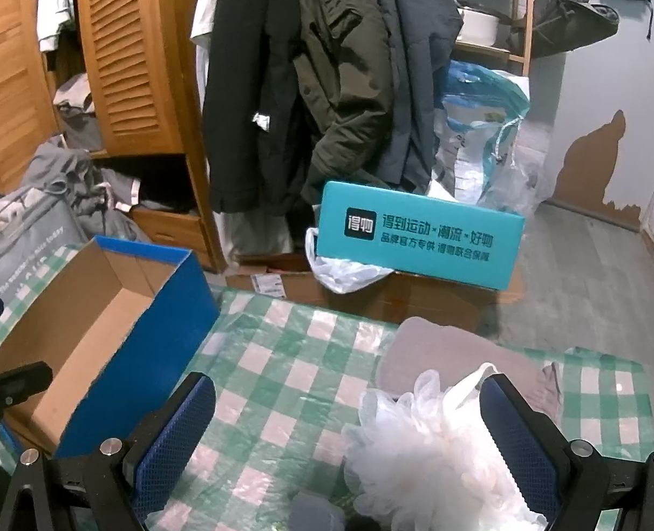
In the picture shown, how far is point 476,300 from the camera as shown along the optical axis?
1.921 feet

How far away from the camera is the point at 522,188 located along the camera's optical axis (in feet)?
1.63

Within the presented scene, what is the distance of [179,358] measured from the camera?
0.36m

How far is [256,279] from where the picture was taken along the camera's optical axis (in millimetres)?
813

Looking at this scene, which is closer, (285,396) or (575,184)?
(285,396)

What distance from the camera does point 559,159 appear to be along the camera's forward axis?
3.970 feet

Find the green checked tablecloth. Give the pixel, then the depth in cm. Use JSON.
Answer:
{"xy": [276, 368], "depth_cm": 37.0}

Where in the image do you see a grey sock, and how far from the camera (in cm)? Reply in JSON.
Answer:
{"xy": [317, 522], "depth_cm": 19.8}

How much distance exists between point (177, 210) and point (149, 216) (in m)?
0.10

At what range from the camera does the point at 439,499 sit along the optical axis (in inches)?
7.08

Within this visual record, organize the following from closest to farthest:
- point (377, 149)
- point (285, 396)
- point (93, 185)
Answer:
1. point (285, 396)
2. point (377, 149)
3. point (93, 185)

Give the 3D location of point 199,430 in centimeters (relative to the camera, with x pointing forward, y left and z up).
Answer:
(9.1, 4.2, -5.2)

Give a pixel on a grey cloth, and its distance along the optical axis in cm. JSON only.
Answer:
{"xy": [449, 358], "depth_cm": 32.3}

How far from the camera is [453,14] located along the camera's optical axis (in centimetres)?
41.4

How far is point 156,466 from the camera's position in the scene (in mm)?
65

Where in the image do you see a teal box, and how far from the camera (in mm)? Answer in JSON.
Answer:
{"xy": [416, 236], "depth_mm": 530}

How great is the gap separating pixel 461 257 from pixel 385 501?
414 mm

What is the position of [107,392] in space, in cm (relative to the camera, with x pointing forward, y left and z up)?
(24.5, 20.7, -11.3)

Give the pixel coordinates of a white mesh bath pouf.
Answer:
(433, 471)

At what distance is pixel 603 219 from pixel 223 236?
67.62 inches

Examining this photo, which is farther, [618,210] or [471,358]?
[618,210]

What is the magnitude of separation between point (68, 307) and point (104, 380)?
241 mm
